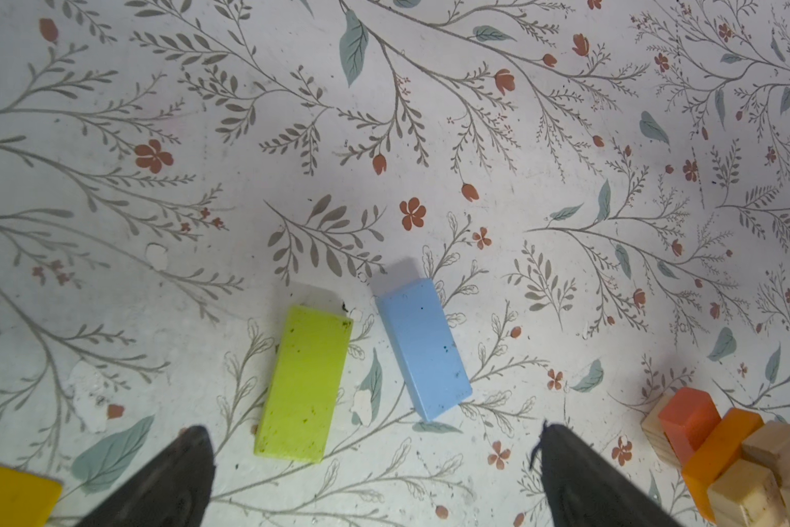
With pixel rows counted downward from the top edge, which has the larger row number, the light blue block at (411, 311) or the plain tan block at (777, 447)?
The plain tan block.
Assuming x increases rightward, does the orange block at (718, 453) have a smaller x-coordinate than the image's centre pixel?
No.
An arm moving in from the image's right side grabs the first object it reaches horizontally. Which is it, the plain tan block at (777, 447) or the green block at (294, 427)?
The plain tan block.
Would the orange block at (718, 453) be cut away before the middle if you cropped the photo bit by bit from its right side?
Yes.
With image rows numbered from the top starting at zero, is the row number of the green block at (294, 427) larger than that of the light blue block at (411, 311)?
Yes.
If the plain tan block at (777, 447) is struck on the side facing toward the light blue block at (411, 311), which way does it get knocked from the camera's view, left or right?
Right.
